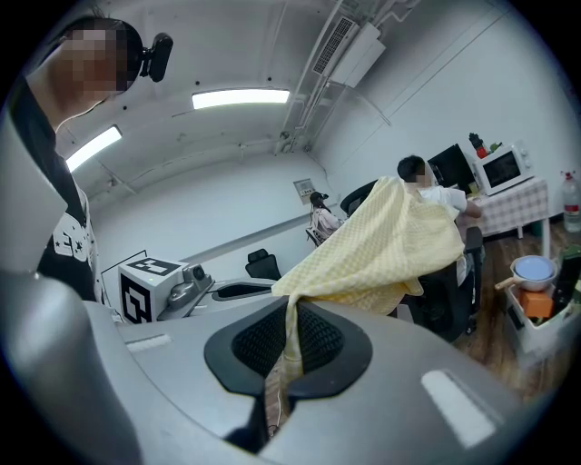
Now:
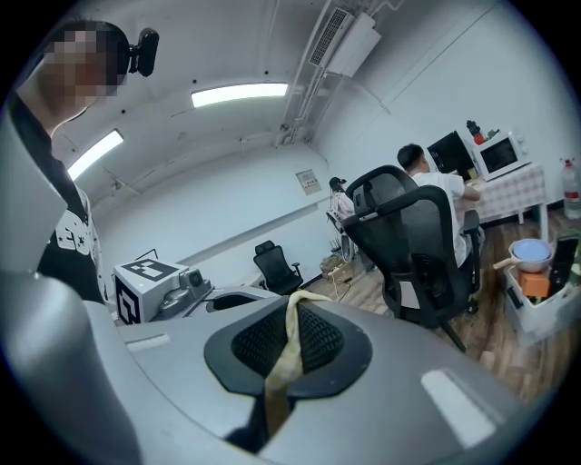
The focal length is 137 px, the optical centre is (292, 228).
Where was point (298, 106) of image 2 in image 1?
[299, 115]
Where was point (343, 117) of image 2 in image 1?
[344, 128]
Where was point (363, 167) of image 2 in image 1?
[361, 179]
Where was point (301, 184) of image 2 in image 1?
[299, 193]
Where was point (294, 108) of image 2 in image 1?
[295, 116]
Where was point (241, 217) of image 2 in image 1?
[235, 223]
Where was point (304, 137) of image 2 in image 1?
[304, 146]
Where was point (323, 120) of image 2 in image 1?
[324, 130]
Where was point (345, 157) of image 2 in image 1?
[344, 168]
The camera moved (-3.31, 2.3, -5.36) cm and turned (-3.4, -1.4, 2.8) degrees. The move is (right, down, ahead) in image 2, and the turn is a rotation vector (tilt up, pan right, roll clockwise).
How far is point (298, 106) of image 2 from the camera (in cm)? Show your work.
In image 1: (299, 115)
Lens distortion: too large to triangulate
Depth by eye ≈ 215.2 cm
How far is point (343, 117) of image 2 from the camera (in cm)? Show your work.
In image 1: (344, 128)
Lens distortion: too large to triangulate
Depth by eye ≈ 213.0 cm
